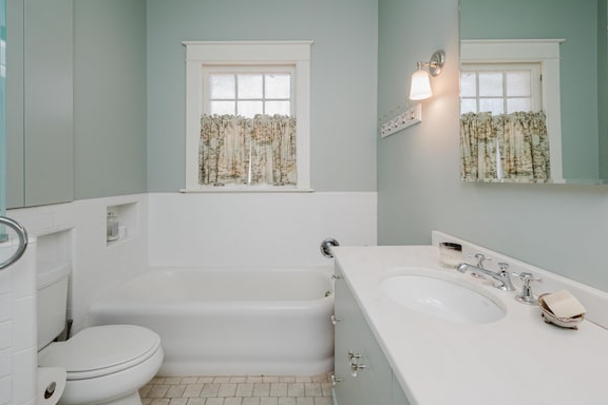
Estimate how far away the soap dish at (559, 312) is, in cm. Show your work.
Endpoints: (540, 310), (586, 310)
Physical size ≈ 10.8 cm
Size in the image = 586 − 540 = 46 px
Focal length ≈ 280 px
Depth = focal length × physical size ÷ size in the image = 280 × 10.8 ÷ 46 = 65.7 cm
